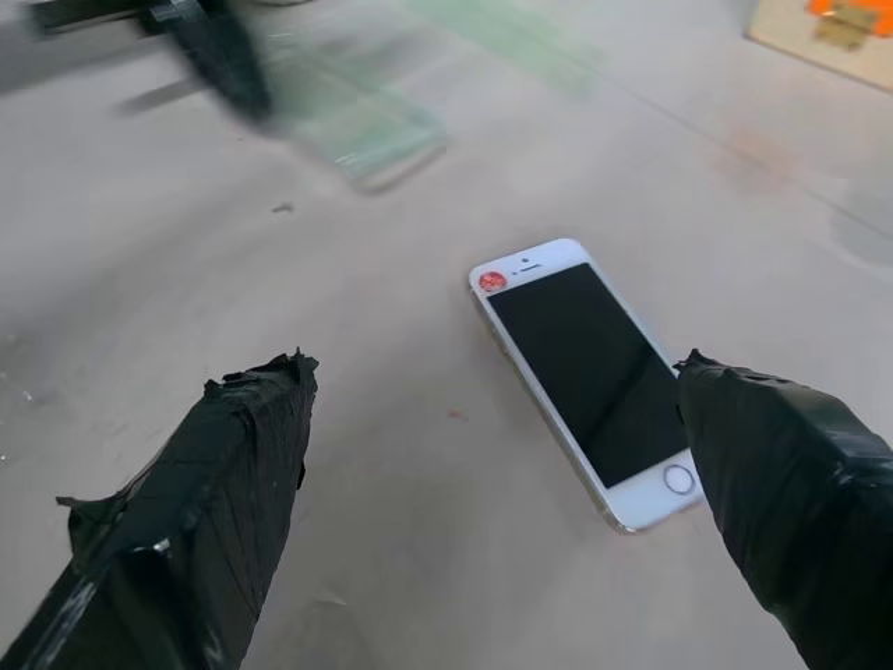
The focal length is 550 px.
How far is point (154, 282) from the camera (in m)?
0.22
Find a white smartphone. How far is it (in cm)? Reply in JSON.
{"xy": [593, 376], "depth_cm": 20.4}
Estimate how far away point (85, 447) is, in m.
0.18
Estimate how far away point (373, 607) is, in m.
0.16
